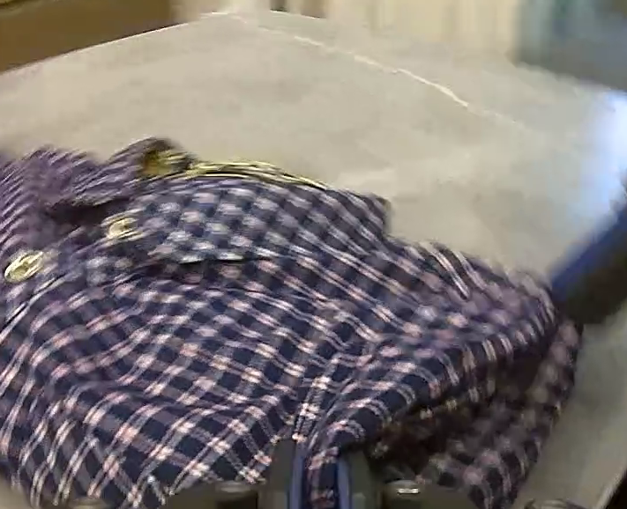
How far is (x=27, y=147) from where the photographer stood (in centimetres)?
46.8

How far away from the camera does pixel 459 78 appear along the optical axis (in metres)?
0.63

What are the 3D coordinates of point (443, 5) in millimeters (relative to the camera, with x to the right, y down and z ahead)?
(359, -701, 1755)

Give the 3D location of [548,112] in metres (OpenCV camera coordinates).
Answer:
(0.210, -0.131, 0.567)

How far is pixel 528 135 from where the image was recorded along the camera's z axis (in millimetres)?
518

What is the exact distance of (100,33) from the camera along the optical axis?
1.63 m

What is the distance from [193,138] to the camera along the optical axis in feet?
1.58

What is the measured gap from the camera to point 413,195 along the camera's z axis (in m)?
0.42

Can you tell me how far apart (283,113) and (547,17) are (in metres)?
1.38

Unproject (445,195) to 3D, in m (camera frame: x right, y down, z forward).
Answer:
(0.084, -0.038, 0.418)

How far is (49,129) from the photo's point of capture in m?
0.50

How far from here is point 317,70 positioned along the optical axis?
623 millimetres

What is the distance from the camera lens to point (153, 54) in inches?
26.22
